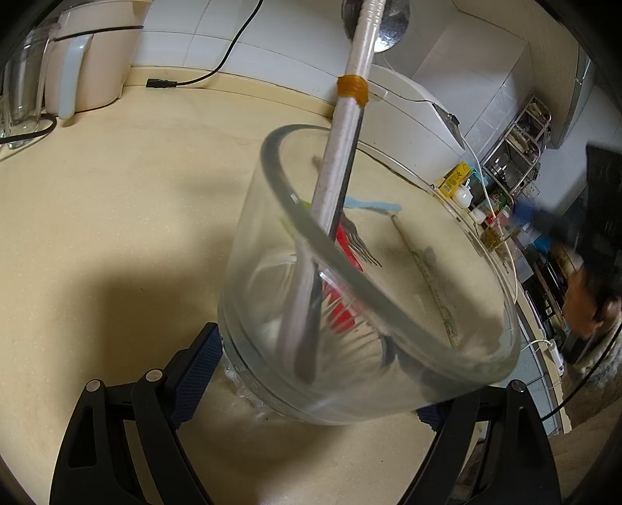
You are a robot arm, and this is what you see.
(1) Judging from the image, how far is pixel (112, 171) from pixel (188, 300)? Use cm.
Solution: roughly 15.1 cm
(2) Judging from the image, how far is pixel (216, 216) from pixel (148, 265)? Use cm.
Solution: roughly 7.0 cm
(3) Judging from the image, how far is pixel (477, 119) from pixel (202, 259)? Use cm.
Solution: roughly 74.6 cm
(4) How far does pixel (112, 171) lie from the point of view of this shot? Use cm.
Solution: roughly 15.2 cm
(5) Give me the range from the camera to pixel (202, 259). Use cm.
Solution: roughly 14.7 cm
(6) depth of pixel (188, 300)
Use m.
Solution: roughly 0.126 m
